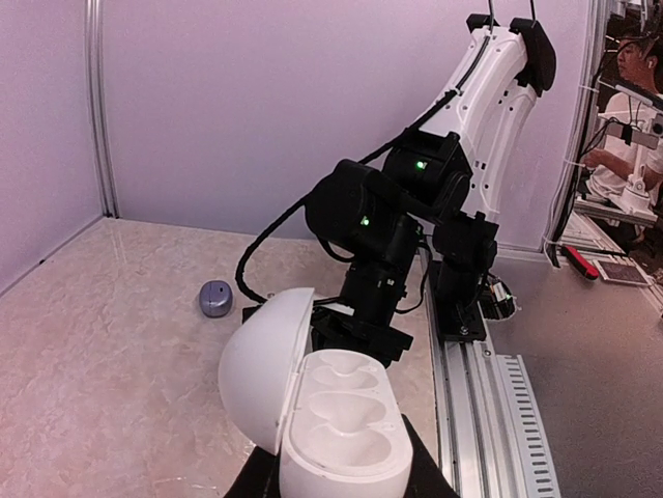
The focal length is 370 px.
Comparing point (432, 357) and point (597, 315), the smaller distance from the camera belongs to point (432, 357).
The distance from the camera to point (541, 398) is 0.372 metres.
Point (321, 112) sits 0.653 metres from the camera.
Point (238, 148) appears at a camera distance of 0.706 metres.
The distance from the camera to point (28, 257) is 0.552 metres.
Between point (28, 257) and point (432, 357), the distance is 0.750 metres.
